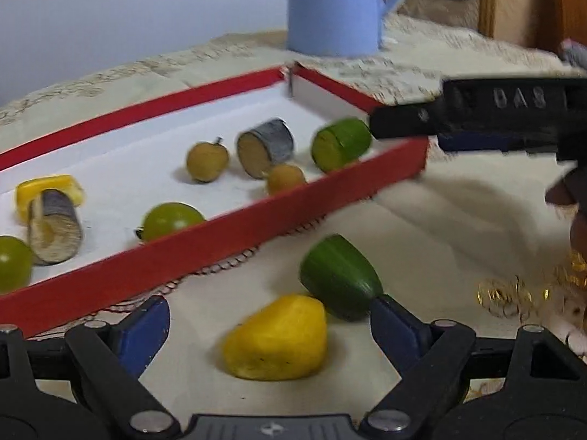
If a tool must reach the green round fruit near (5, 261) from the side facing the blue kettle, is that left or right, from the camera's view? -> Right
Does the yellow fruit wedge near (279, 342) sit sideways between the green round fruit near (5, 261) and the image's left edge? -> No
If a robot cleared objects in order of distance from the camera, farthest first, would the blue kettle be cleared before the green round fruit near (5, 261)? -> Yes
Subtracting the camera distance of the blue kettle from that of the green round fruit near (5, 261), is the result negative or positive? -> Negative
